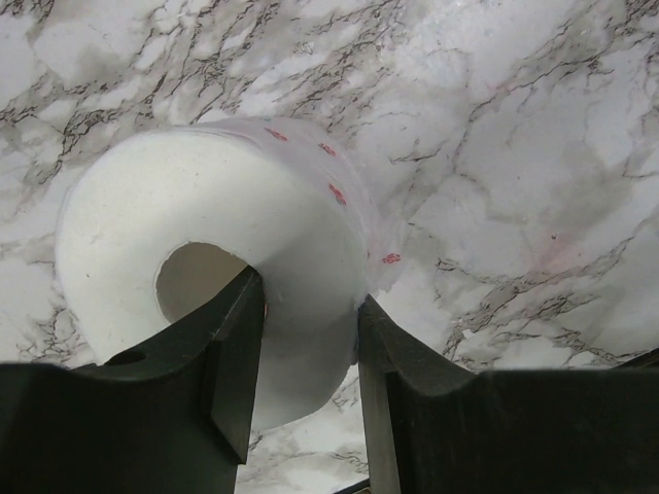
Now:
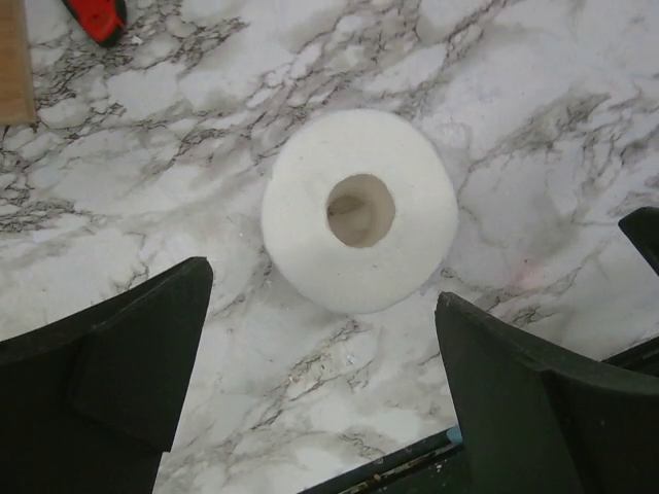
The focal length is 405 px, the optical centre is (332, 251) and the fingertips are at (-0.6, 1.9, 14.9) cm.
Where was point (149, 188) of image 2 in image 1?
[41, 203]
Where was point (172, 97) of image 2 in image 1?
[31, 70]
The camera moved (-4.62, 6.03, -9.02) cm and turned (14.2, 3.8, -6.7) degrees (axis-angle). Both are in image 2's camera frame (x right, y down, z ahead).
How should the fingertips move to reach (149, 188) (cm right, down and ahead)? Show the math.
Same point in image 1: (41, 203)
Lens distortion: small
Without the rotation = (41, 203) rotated by (-14.2, -3.8, 6.7) degrees = (3, 267)
Disparity in x = 3 − 149 = -146 px
Pixels from centre = 3 − 332 = -329 px
Depth = (focal length × move right − pixels from centre × move ahead) ÷ disparity = (405 × (-4.62) − (-329) × (-9.02)) ÷ (-146) = (-1871.1 − 2967.58) ÷ (-146) = -4838.68 ÷ (-146) = 33.1 cm
Right of the camera = (x − centre x) × depth ÷ focal length = (149 − 332) × 33.1 ÷ 405 = -15.0 cm
Down from the camera = (y − centre y) × depth ÷ focal length = (188 − 251) × 33.1 ÷ 405 = -5.1 cm
From the fingertips = (right, down, depth) − fingertips = (-15.0, -5.1, 33.1) − (-0.6, 1.9, 14.9) = (-14.4, -7.0, 18.2) cm
Between the fingers? no
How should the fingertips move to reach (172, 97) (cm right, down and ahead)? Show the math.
Same point in image 1: (31, 70)
Lens distortion: small
Without the rotation = (31, 70) rotated by (-14.2, -3.8, 6.7) degrees = (33, 141)
Disparity in x = 33 − 172 = -139 px
Pixels from centre = 33 − 332 = -299 px
Depth = (focal length × move right − pixels from centre × move ahead) ÷ disparity = (405 × (-4.62) − (-299) × (-9.02)) ÷ (-139) = (-1871.1 − 2696.98) ÷ (-139) = -4568.08 ÷ (-139) = 32.9 cm
Right of the camera ≈ -13.1 cm
Down from the camera ≈ -12.7 cm
From the fingertips = (right, down, depth) − fingertips = (-13.1, -12.7, 32.9) − (-0.6, 1.9, 14.9) = (-12.5, -14.6, 18.0) cm
Between the fingers? no
